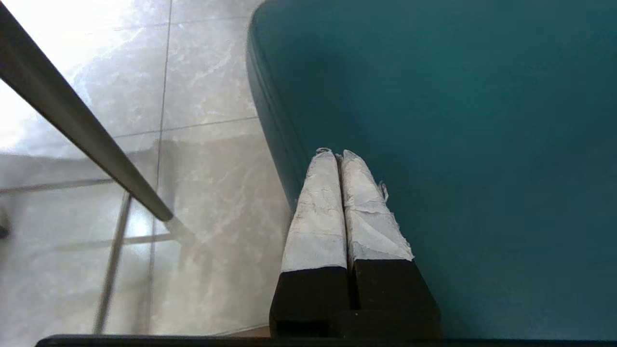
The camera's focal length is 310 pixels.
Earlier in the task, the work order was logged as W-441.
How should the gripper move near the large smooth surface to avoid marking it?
Gently, without scraping it
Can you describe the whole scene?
A black gripper with white-wrapped fingertips points toward a smooth, dark teal surface with a rounded corner. To the left is a shiny, light tiled floor with a slim dark pole-like piece slanting across it.
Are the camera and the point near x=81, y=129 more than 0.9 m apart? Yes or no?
no
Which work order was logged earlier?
W-441
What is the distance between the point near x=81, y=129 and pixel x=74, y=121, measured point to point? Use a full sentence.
From the point near x=81, y=129 to pixel x=74, y=121 it is 0.019 m.
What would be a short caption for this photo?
Gripper over a teal padded surface
